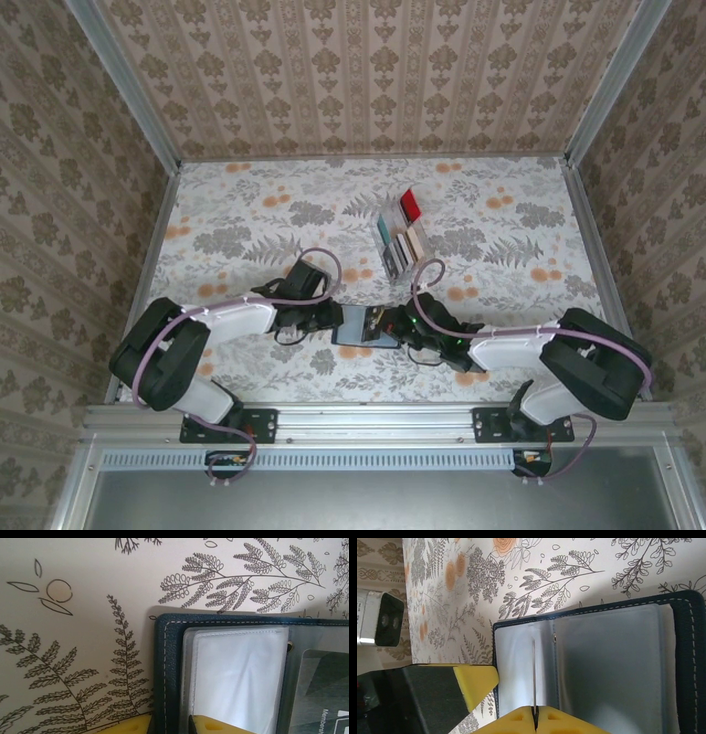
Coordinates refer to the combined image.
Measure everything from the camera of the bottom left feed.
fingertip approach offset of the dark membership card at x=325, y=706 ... 1.6 cm
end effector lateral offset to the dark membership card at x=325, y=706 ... right by 7.4 cm
